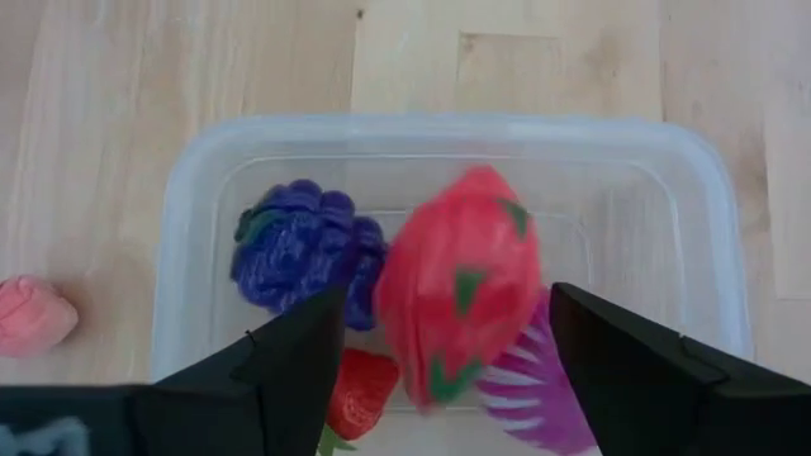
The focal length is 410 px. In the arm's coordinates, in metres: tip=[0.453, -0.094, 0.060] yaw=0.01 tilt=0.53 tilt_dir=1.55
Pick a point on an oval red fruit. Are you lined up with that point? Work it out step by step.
Oval red fruit: pixel (463, 285)
Going straight down, the gripper lands at: (446, 299)
Gap right in the image ≈ 0.004 m
Gap up in the image ≈ 0.004 m
Image right, in the arm's axes = (cos(yaw), sin(yaw)) = (cos(0.01), sin(0.01)) = (1.000, 0.010)
Image up, in the arm's axes = (-sin(yaw), cos(yaw)) = (-0.010, 1.000)
Move = gap right × image right + gap up × image up = 0.004 × (1.000, 0.010) + 0.004 × (-0.010, 1.000) = (0.004, 0.004) m
New position = tip + move = (0.453, -0.094) + (0.004, 0.004) = (0.457, -0.090) m
Distance to move = √(0.004² + 0.004²) = 0.006 m
Lined up (within 0.02 m)? 0.006 < 0.02, so yes
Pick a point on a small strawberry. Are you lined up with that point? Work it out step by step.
Small strawberry: pixel (361, 392)
Going straight down, the gripper lands at: (446, 299)
Gap right in the image ≈ -0.024 m
Gap up in the image ≈ -0.030 m
Image right, in the arm's axes = (cos(yaw), sin(yaw)) = (cos(0.01), sin(0.01)) = (1.000, 0.010)
Image up, in the arm's axes = (-sin(yaw), cos(yaw)) = (-0.010, 1.000)
Move = gap right × image right + gap up × image up = -0.024 × (1.000, 0.010) + (-0.030) × (-0.010, 1.000) = (-0.024, -0.030) m
New position = tip + move = (0.453, -0.094) + (-0.024, -0.030) = (0.429, -0.124) m
Distance to move = √((-0.024)² + (-0.030)²) = 0.038 m
Lined up (within 0.02 m)? 0.038 ≥ 0.02, so no
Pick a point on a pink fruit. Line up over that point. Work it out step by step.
Pink fruit: pixel (32, 314)
Going straight down, the gripper lands at: (446, 299)
Gap right in the image ≈ -0.144 m
Gap up in the image ≈ -0.006 m
Image right, in the arm's axes = (cos(yaw), sin(yaw)) = (cos(0.01), sin(0.01)) = (1.000, 0.010)
Image up, in the arm's axes = (-sin(yaw), cos(yaw)) = (-0.010, 1.000)
Move = gap right × image right + gap up × image up = -0.144 × (1.000, 0.010) + (-0.006) × (-0.010, 1.000) = (-0.144, -0.007) m
New position = tip + move = (0.453, -0.094) + (-0.144, -0.007) = (0.309, -0.101) m
Distance to move = √((-0.144)² + (-0.007)²) = 0.144 m
Lined up already (within 0.02 m)? 0.144 ≥ 0.02, so no
